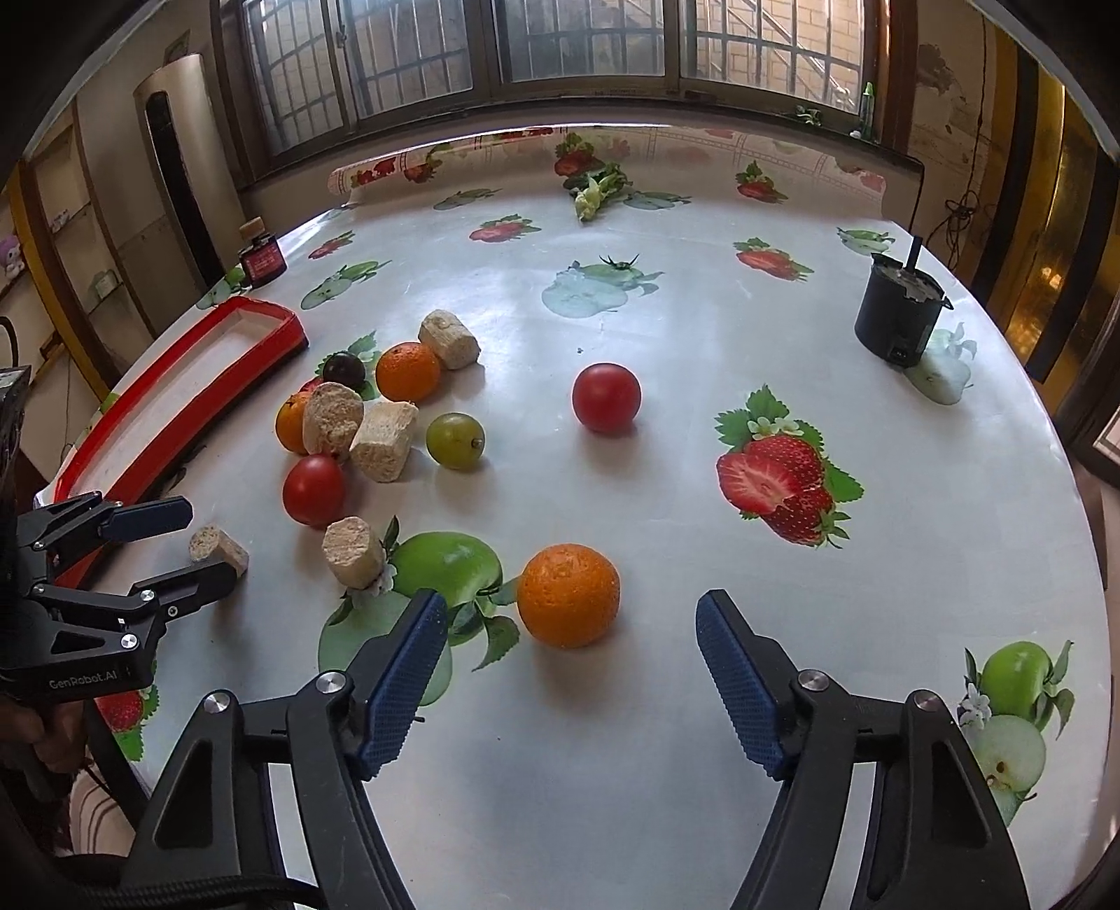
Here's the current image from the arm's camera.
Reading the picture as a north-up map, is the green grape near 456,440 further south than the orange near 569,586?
no
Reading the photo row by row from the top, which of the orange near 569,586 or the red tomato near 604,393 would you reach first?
the red tomato
